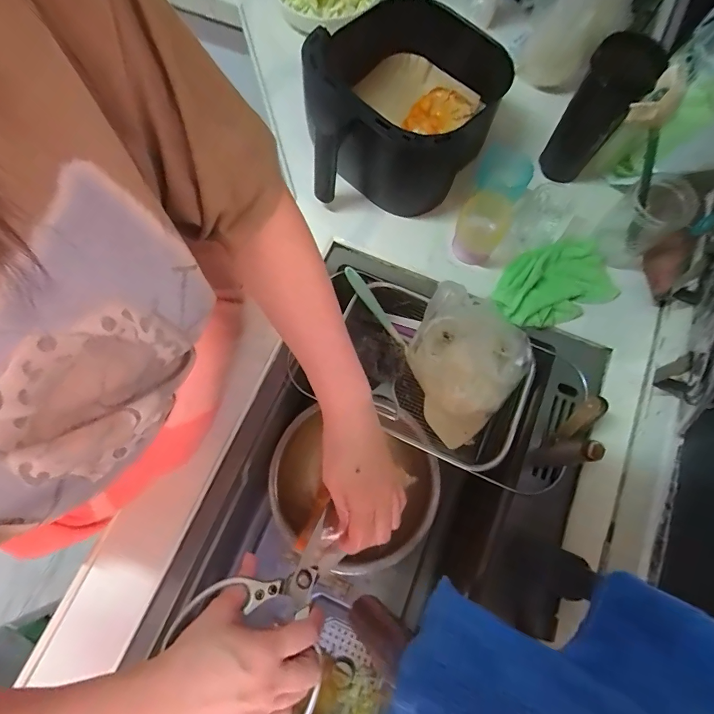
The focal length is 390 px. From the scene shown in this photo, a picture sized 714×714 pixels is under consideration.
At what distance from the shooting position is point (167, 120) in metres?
0.240

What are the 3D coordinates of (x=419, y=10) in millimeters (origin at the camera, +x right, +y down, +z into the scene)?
(95, -531, 596)

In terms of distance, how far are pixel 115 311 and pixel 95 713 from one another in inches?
11.44

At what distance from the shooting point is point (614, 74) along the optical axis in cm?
48.0

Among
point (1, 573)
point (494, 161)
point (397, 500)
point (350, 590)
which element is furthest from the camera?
point (1, 573)

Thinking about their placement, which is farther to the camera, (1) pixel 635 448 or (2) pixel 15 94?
(1) pixel 635 448

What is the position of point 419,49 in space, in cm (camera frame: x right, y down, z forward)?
(10.3, -50.5, 63.8)

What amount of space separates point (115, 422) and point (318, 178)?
1.463ft

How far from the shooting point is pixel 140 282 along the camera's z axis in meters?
0.249

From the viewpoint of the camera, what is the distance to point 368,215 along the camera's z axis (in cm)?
61.8

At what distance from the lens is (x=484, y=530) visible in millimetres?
697

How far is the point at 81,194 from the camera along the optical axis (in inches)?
8.23

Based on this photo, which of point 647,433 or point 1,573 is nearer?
point 647,433

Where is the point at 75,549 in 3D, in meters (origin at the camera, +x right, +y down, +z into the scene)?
(-0.821, 0.562, 1.132)

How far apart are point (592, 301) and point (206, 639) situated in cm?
63.3

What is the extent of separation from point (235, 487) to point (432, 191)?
51.4 centimetres

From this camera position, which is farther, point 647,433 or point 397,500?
point 647,433

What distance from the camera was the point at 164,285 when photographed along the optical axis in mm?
270

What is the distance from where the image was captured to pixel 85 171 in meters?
0.209

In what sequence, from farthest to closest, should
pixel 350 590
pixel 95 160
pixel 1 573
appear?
1. pixel 1 573
2. pixel 350 590
3. pixel 95 160

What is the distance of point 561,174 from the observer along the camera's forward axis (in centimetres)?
61.0

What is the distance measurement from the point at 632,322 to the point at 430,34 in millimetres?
541

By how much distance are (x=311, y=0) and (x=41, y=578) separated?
5.054 feet
